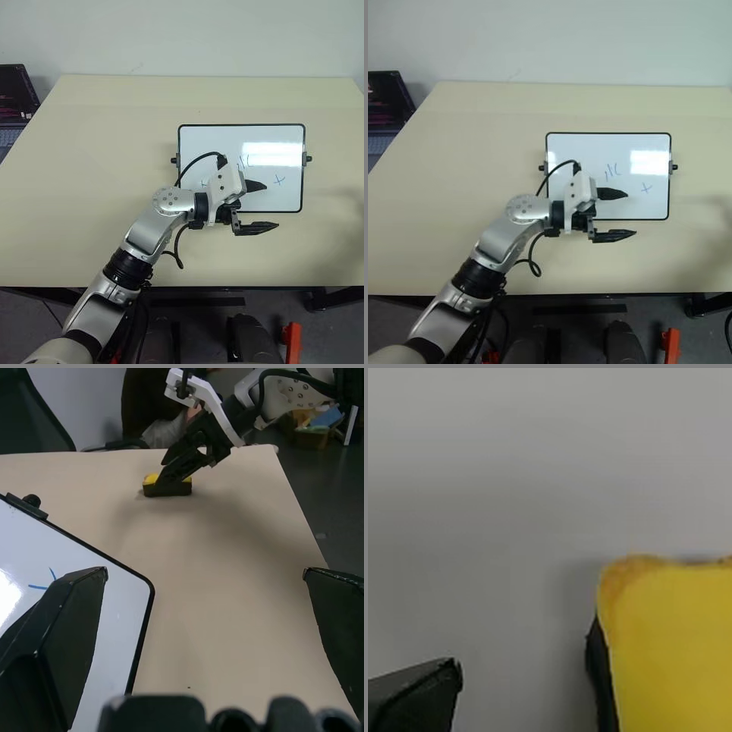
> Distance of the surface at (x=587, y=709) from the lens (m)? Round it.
0.13 m.
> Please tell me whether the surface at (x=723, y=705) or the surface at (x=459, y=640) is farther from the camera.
The surface at (x=459, y=640).
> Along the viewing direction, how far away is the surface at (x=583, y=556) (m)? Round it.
0.14 m.
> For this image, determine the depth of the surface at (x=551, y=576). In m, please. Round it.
0.14 m.
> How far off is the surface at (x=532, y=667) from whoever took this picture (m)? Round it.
0.13 m.
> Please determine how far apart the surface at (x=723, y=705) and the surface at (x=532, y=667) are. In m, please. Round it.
0.04 m.
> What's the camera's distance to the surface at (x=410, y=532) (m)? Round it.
0.15 m.
